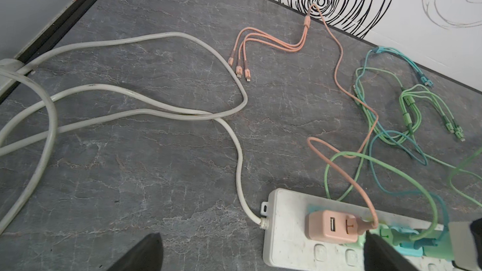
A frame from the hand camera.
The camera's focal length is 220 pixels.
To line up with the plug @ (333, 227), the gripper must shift right.
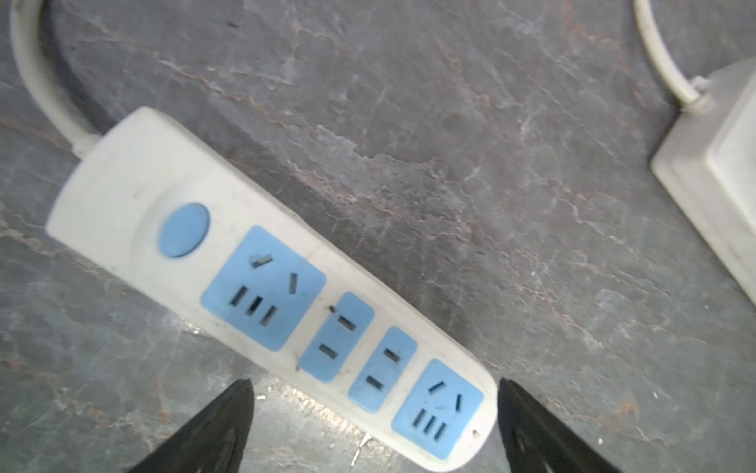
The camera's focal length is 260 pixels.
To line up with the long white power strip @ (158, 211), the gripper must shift left.
